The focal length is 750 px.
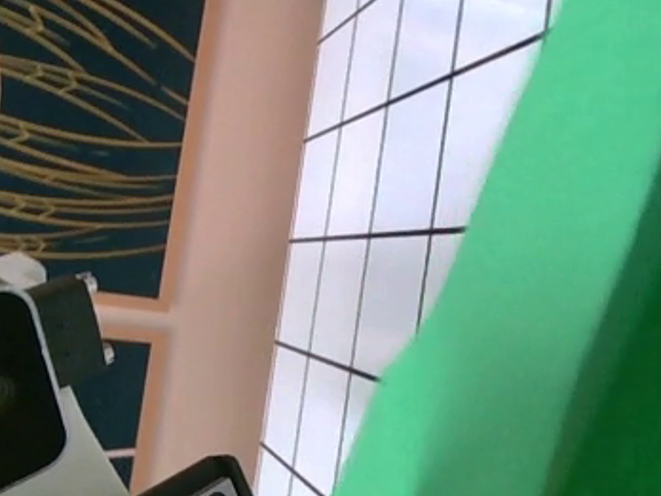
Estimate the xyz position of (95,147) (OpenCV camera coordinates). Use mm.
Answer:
(-218, -94, 744)

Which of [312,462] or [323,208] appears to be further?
[323,208]

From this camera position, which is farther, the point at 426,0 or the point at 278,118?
the point at 278,118

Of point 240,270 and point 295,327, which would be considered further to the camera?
point 240,270

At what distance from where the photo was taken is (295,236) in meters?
0.74

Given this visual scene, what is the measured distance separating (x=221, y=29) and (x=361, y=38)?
194 millimetres

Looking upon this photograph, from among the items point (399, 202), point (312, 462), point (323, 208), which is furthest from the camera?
point (323, 208)

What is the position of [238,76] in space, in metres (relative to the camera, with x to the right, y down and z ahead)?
(-0.090, -0.171, 0.780)

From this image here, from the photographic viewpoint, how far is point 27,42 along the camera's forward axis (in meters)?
0.73

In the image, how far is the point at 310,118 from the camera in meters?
0.76

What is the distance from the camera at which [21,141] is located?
72.5 centimetres

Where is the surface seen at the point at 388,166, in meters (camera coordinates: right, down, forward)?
(0.043, -0.059, 0.549)

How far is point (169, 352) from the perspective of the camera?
0.76 meters

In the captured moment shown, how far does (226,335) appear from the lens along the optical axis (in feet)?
2.52

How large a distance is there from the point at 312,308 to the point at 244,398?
162 mm

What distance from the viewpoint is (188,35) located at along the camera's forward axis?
771mm

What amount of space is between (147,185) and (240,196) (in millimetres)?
89

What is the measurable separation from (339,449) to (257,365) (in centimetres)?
23.3

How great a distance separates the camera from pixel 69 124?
2.418ft

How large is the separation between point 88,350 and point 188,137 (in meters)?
0.62

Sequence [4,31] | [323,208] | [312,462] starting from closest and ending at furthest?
[312,462] < [323,208] < [4,31]

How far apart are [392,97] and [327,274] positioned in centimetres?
16.2

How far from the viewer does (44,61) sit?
2.404 ft
